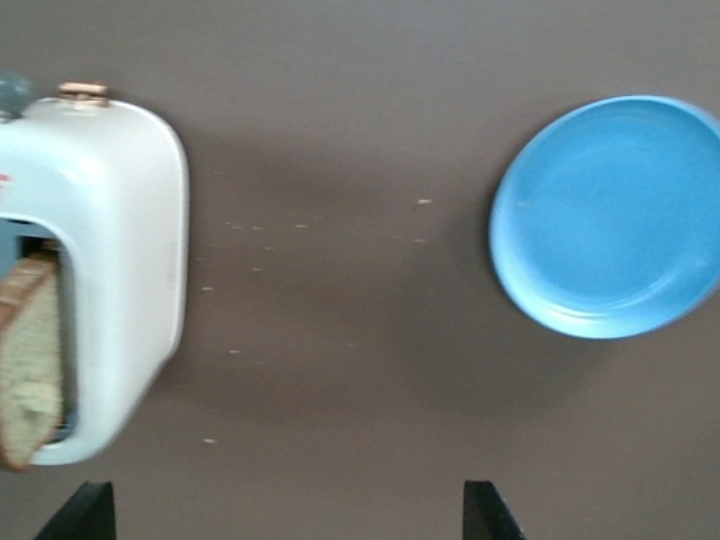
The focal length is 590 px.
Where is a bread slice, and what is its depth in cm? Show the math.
Location: (16, 379)
Endpoints: (10, 468), (21, 258)
Size in pixels = √((21 − 10)² + (468 − 258)²) = 210 px
True size ≈ 11.4 cm
Distance from the camera = focal length × true size ÷ size in pixels = 590 × 11.4 ÷ 210 = 32.0 cm
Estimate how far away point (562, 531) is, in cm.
59.6
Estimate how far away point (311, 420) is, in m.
0.56
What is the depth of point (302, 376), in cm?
54.2
